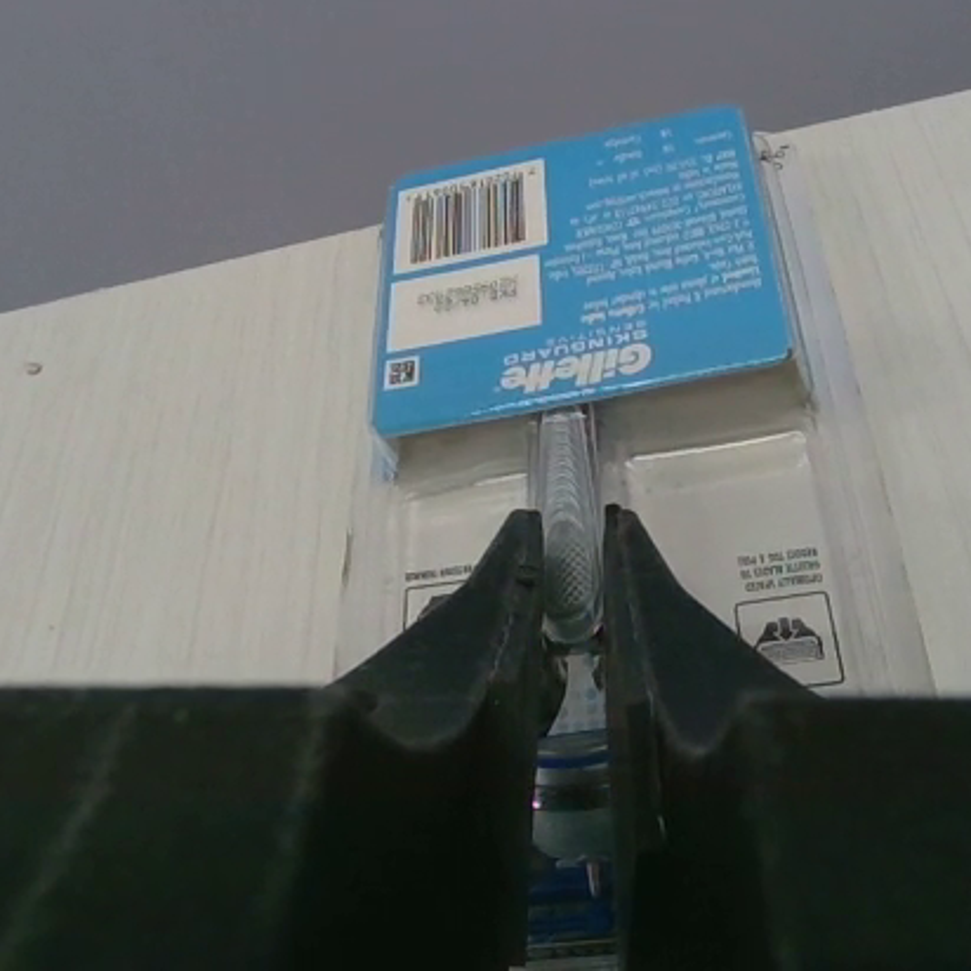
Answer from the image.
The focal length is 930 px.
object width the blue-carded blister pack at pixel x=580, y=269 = 79 mm.
